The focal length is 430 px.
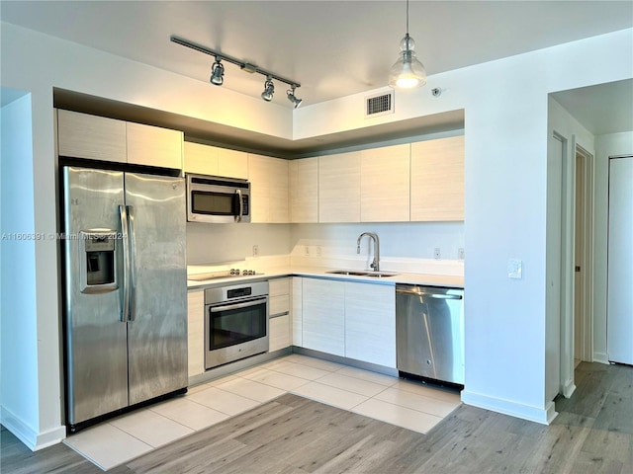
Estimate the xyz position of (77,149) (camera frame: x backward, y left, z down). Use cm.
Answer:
(-291, 160, -59)

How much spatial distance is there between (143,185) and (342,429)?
2222 millimetres

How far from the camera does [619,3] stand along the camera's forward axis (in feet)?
7.64

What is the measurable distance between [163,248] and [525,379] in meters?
2.80

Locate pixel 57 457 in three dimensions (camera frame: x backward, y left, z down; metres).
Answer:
(-2.57, 1.53, 1.31)

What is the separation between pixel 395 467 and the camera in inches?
96.1

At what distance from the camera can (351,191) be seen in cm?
440

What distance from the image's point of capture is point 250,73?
11.0 feet

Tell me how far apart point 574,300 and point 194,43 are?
3.69 meters

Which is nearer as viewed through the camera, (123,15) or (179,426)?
(123,15)

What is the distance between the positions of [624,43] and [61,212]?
12.1 feet

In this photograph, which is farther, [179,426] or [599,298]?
[599,298]

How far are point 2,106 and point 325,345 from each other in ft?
10.7

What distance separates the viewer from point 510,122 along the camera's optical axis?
10.1 ft

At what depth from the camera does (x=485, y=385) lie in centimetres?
323

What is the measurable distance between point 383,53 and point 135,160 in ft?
6.42

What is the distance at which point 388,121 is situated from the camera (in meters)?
3.77

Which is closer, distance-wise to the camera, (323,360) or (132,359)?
(132,359)

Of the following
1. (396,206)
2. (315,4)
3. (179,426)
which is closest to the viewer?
(315,4)

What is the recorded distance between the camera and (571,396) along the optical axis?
3467mm

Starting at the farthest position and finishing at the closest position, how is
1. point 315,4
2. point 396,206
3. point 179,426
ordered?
point 396,206 → point 179,426 → point 315,4

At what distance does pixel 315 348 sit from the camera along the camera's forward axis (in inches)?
173

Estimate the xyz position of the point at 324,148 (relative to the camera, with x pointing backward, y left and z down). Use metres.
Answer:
(-4.95, -0.10, -1.01)
